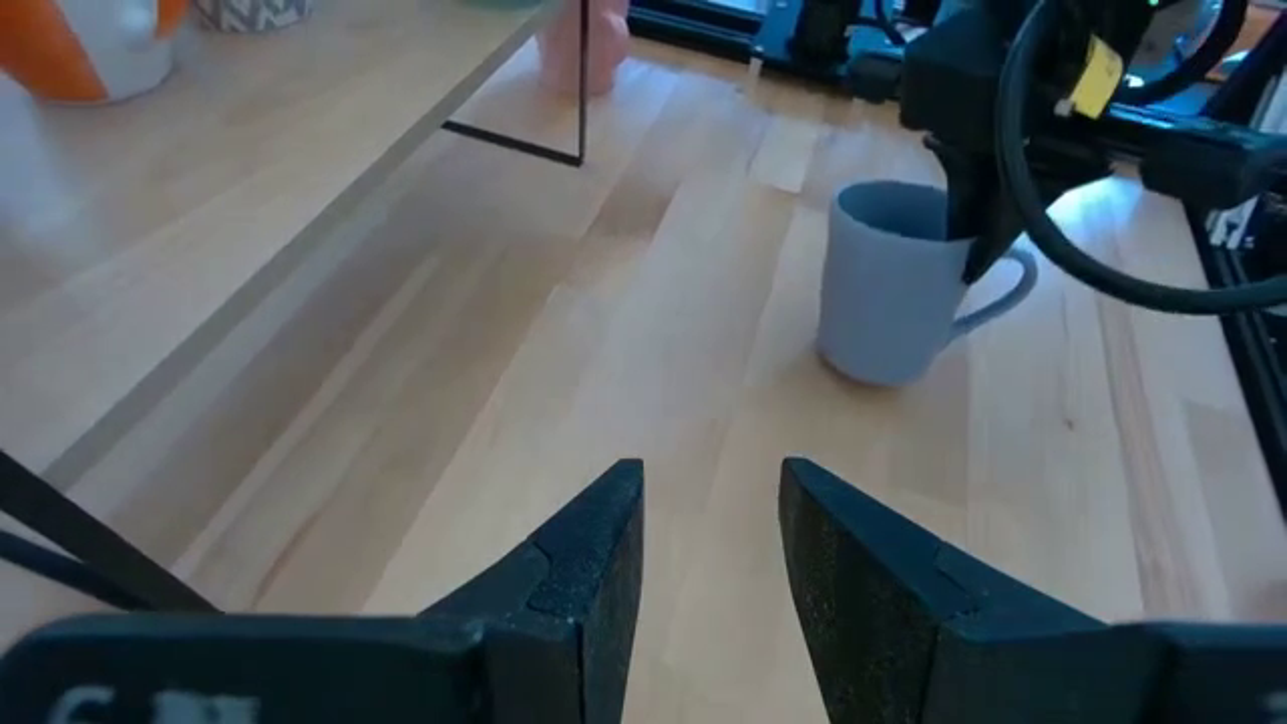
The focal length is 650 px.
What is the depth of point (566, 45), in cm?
55.9
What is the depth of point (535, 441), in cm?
37.3
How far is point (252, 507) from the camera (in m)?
0.334
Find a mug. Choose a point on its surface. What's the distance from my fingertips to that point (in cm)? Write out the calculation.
Where the fingertips would meet: at (709, 482), depth ≈ 11.0 cm
Mug: at (895, 262), depth ≈ 34.2 cm
Forward = object depth - fingertip depth = 34.2 - 11.0 = 23.2 cm
Right of the fingertips ≈ 12.0 cm
Down from the fingertips ≈ -7.5 cm
Total distance = √(forward² + right² + down²) = √(23.2² + 12.0² + (-7.5)²) = 27.2 cm
